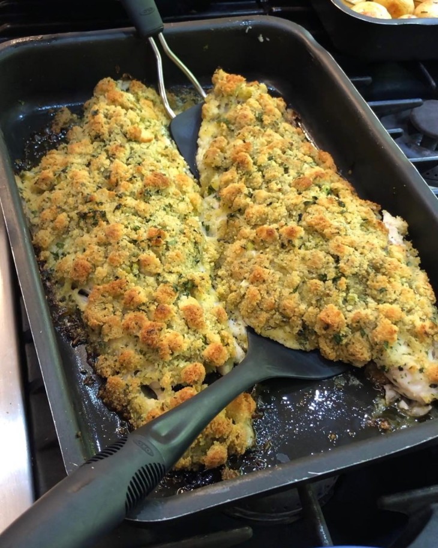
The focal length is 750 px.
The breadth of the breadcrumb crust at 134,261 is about 0.140 meters.
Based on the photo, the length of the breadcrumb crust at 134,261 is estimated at 0.351 meters.
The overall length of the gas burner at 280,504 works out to 0.092 meters.
